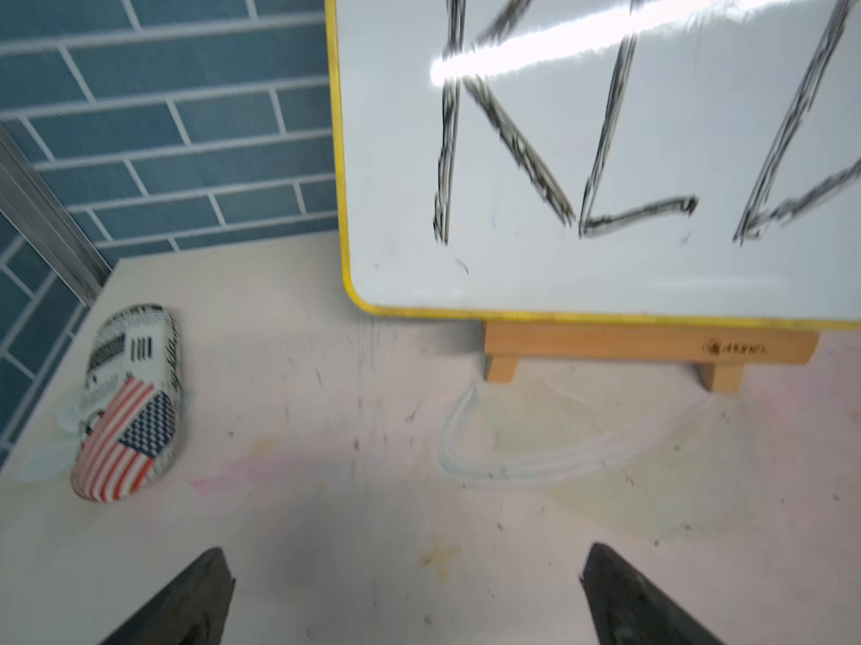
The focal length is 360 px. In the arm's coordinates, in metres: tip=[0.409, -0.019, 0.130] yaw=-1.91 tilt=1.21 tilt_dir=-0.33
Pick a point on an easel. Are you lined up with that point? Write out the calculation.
Easel: at (650, 346)
Going straight down, the gripper lands at: (413, 619)
Offset right in the image: about 0.146 m
Offset up in the image: about 0.118 m
Image right, in the arm's axes = (cos(yaw), sin(yaw)) = (cos(-1.91), sin(-1.91)) = (-0.333, -0.943)
Image up, in the arm's axes = (-sin(yaw), cos(yaw)) = (0.943, -0.333)
Move = offset right * image right + offset up * image up = 0.146 * (-0.333, -0.943) + 0.118 * (0.943, -0.333) = (0.063, -0.177) m
New position = tip + move = (0.409, -0.019) + (0.063, -0.177) = (0.472, -0.196) m
Length of the move = sqrt(0.063^2 + (-0.177)^2) = 0.188 m
Lined up (within 0.02 m)? 0.188 >= 0.02, so no
